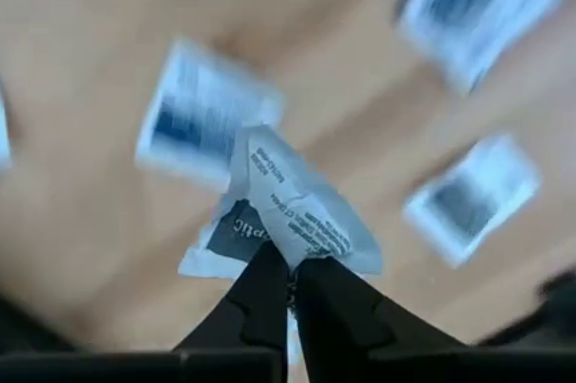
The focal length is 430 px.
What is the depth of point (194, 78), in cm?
16.7
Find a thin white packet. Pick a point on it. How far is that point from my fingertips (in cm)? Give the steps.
Where the fingertips would meet: pixel (285, 257), depth ≈ 11.0 cm
Thin white packet: pixel (463, 204), depth ≈ 21.0 cm
Ahead = object depth − fingertip depth = 21.0 − 11.0 = 10.0 cm
Right of the fingertips ≈ 9.6 cm
Down from the fingertips ≈ -0.8 cm
Total distance = √(ahead² + right² + down²) = √(10.0² + 9.6² + (-0.8)²) = 13.9 cm
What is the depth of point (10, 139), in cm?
17.1
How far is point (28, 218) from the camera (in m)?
0.189
